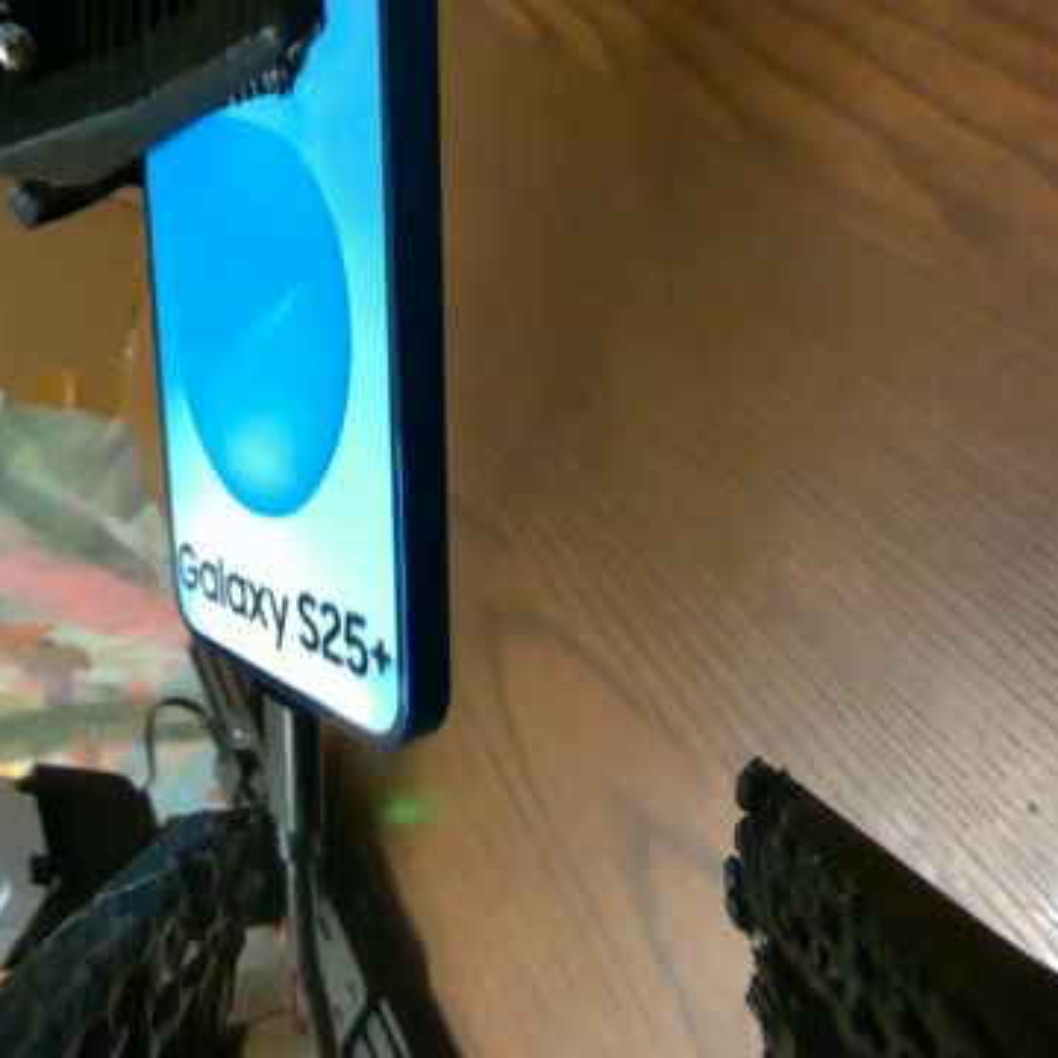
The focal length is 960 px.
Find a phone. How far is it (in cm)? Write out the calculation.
Position in the image: (295, 186)
Endpoints: (291, 87), (304, 704)
Span in the image = √((304 - 291)² + (704 - 87)²) = 617 px
True span ≈ 8.4 cm
Depth = focal length · true span / span in the image = 960 · 8.4 / 617 = 13.1 cm
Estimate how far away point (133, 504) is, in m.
1.036
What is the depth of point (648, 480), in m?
0.343
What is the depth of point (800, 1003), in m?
0.085
